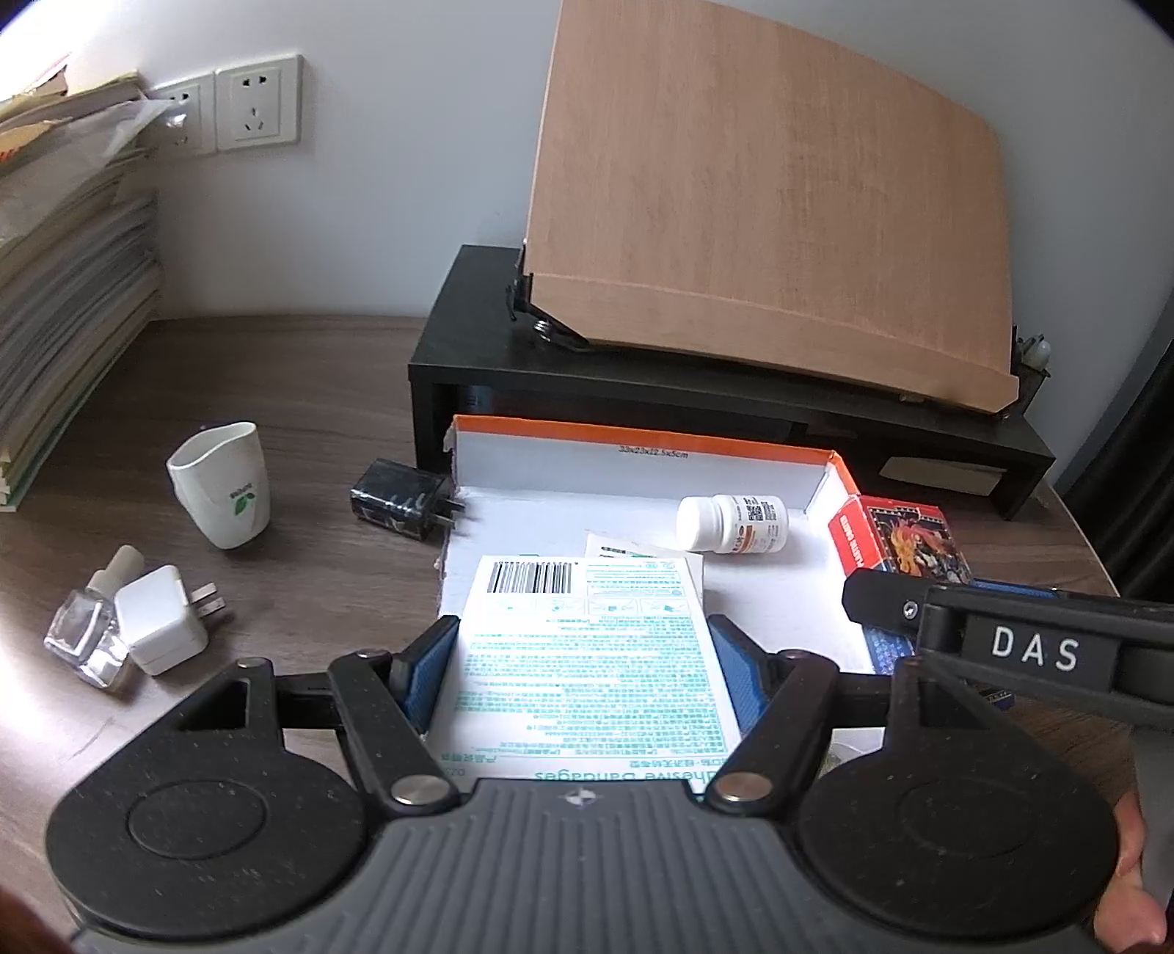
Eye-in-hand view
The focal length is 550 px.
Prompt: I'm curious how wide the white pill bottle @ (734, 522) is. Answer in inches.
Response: About 1.2 in.

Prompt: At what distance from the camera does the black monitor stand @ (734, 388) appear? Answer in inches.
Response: About 11.3 in.

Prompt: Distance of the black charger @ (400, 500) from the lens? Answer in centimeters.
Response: About 26.9 cm.

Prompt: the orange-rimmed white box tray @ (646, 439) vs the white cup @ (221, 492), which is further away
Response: The orange-rimmed white box tray.

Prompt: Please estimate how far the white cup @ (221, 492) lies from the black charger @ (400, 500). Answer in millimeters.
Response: About 94 mm.

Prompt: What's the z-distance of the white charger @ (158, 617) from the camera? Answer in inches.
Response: About 7.3 in.

